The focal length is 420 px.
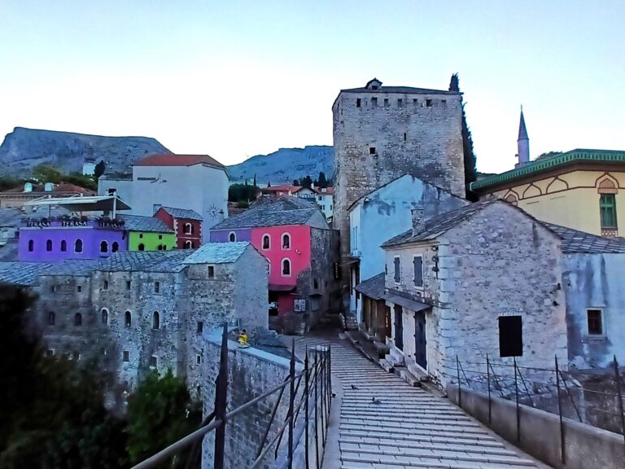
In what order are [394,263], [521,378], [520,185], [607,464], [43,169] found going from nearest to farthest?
[607,464] < [521,378] < [394,263] < [520,185] < [43,169]

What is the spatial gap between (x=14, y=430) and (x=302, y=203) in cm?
2477

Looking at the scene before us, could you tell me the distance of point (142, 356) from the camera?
20.1m

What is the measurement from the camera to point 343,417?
8961mm

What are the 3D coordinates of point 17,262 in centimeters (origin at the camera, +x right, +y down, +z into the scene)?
(-1986, 189, 2671)

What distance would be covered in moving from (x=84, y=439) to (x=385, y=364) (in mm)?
15084

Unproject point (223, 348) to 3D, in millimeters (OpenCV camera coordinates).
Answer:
(-505, 640, 2313)

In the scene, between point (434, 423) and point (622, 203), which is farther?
point (622, 203)

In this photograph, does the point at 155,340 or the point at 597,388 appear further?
the point at 155,340

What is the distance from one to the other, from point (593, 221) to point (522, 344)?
8.06 meters

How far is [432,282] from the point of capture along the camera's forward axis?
11560mm

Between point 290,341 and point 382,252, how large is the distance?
6542mm

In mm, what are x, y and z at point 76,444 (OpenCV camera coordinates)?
(-11175, 9936, 18925)

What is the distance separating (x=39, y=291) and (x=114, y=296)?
4.90 meters

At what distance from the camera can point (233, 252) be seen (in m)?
19.3

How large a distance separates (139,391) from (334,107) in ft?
70.6

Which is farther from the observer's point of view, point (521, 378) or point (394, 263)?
point (394, 263)

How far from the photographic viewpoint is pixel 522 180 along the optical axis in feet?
62.6

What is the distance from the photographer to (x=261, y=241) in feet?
82.9

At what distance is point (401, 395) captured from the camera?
11107 millimetres

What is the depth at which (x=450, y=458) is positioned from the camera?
713 cm

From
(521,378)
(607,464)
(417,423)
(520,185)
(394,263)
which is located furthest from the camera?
(520,185)

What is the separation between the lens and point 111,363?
20.9 meters
